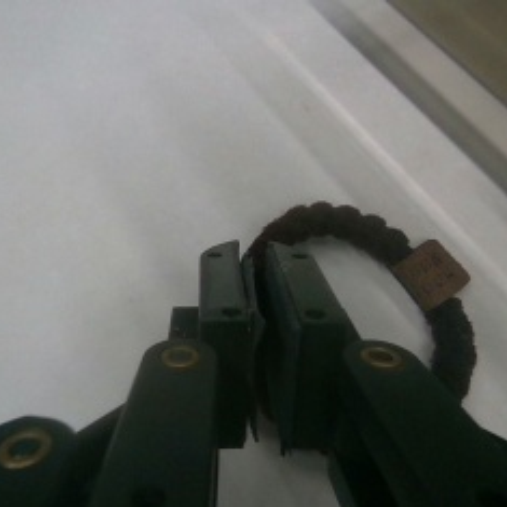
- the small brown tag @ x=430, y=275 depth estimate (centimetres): 9.6
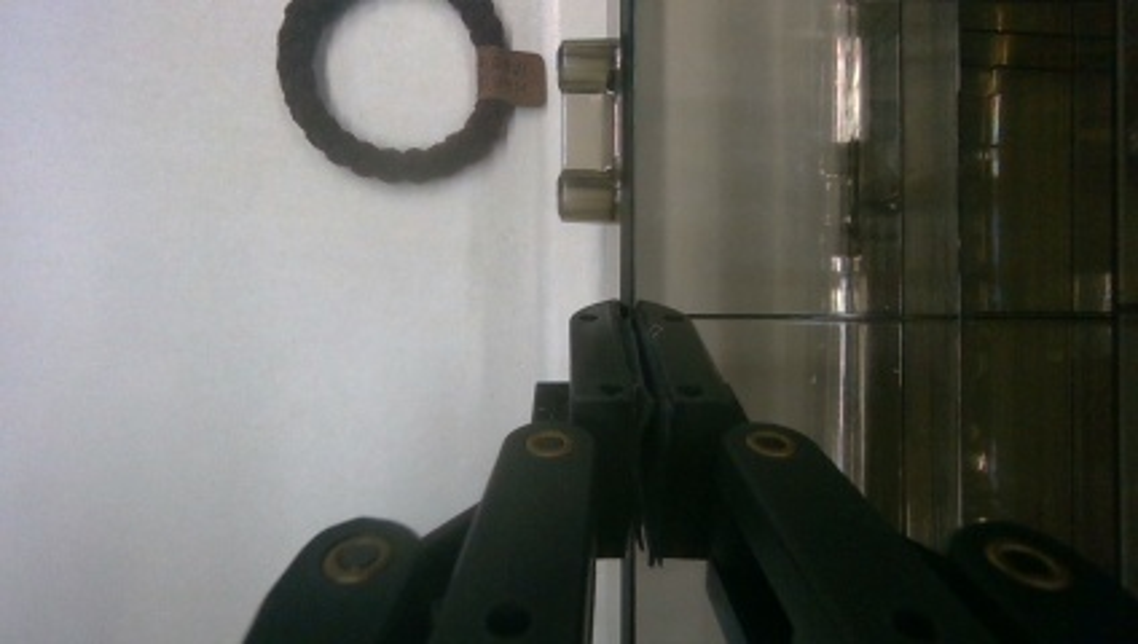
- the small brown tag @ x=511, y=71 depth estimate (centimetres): 15.1
